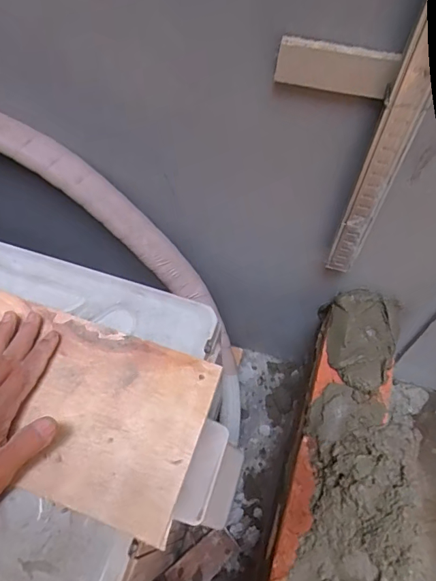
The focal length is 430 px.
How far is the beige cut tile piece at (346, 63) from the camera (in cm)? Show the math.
Edge pixels: (277, 57), (396, 77)
Real size ≈ 11.0 cm
Apparent size = √((396 − 277)² + (77 − 57)²) = 121 px
Depth = focal length × real size / apparent size = 430 × 11.0 / 121 = 39.1 cm
